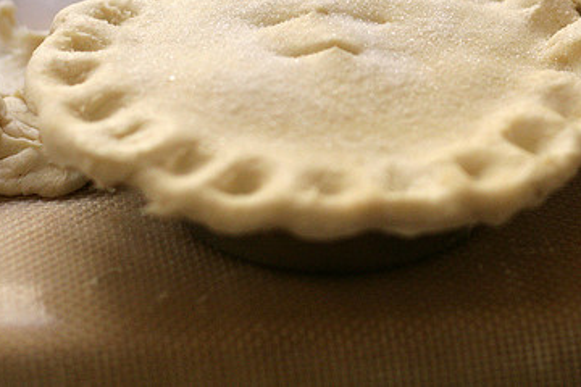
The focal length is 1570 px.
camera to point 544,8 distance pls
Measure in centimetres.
~40.3 centimetres
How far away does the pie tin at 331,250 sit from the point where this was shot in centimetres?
~36.0 centimetres
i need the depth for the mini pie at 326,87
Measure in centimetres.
~36.5 centimetres
